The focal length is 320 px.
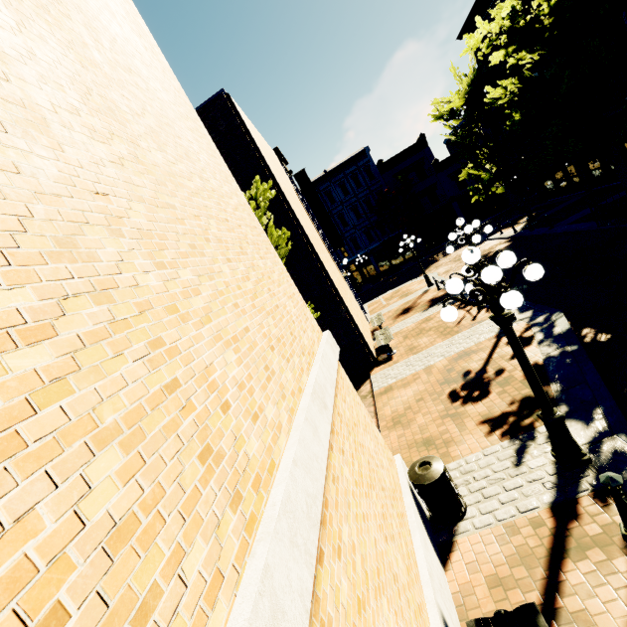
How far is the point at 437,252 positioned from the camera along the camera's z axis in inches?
1291

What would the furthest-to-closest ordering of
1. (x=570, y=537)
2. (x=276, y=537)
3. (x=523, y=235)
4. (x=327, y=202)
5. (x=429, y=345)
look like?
(x=327, y=202)
(x=523, y=235)
(x=429, y=345)
(x=570, y=537)
(x=276, y=537)

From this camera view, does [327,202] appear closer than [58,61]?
No

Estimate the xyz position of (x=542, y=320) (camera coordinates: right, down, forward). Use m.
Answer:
(6.65, 0.20, 9.24)

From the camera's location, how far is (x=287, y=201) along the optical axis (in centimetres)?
1212

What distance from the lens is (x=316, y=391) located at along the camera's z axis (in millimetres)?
3232

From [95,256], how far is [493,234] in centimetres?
3010

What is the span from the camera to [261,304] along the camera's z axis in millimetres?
3346

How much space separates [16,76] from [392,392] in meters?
10.00

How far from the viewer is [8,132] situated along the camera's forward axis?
4.66 ft

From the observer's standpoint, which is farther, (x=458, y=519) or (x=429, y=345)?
(x=429, y=345)

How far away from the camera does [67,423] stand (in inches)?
41.2

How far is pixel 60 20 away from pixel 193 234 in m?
1.80

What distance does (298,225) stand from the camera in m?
12.2

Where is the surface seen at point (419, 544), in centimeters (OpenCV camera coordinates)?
(135, 293, 403)

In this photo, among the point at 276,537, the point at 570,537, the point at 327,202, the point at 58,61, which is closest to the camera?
the point at 276,537

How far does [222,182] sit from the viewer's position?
14.2ft

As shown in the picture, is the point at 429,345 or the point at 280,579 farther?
the point at 429,345

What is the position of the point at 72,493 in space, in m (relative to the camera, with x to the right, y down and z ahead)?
(-0.73, 0.54, 0.96)

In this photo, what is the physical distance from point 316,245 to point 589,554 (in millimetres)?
11689

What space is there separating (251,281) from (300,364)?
41.4 inches

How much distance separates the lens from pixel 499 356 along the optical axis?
875 cm

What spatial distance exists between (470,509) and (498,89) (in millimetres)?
15439
